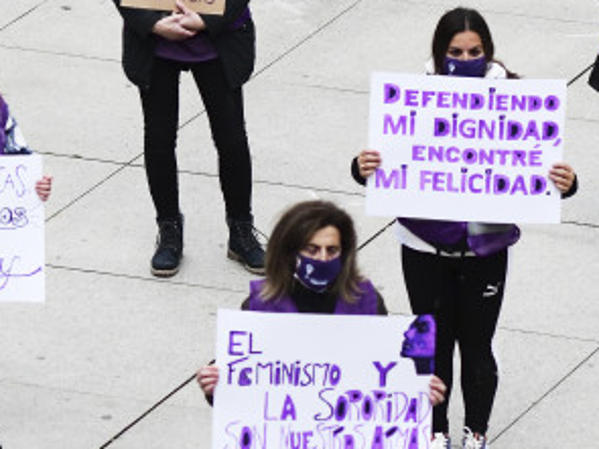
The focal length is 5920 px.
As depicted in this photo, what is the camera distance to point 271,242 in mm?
16605

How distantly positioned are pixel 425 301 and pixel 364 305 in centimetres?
282

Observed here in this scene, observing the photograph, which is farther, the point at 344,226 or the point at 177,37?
the point at 177,37

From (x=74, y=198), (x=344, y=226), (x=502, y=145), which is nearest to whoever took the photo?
(x=344, y=226)

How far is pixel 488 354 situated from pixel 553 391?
5.22ft

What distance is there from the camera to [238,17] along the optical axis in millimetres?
22606

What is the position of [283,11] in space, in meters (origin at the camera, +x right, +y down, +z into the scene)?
(-0.08, -1.01, 28.09)

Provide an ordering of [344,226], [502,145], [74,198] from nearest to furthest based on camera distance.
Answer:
[344,226] → [502,145] → [74,198]

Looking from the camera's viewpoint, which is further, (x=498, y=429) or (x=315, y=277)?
(x=498, y=429)

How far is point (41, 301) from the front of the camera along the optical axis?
20.4m

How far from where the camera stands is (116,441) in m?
20.6

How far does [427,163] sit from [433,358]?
5.67 feet

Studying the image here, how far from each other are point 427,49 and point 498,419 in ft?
20.3

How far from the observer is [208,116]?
2407 cm

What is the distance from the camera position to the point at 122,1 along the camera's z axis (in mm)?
22494

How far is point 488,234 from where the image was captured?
19491 mm

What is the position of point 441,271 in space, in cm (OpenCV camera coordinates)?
(47, 15, 1956)

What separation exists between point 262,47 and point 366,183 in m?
7.60

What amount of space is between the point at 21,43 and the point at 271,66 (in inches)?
49.5

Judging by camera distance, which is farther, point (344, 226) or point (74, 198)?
point (74, 198)

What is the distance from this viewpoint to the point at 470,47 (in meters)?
19.4

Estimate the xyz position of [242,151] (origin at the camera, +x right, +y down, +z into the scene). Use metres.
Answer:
(-0.22, -0.28, 22.83)

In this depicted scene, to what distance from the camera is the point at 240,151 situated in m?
22.8
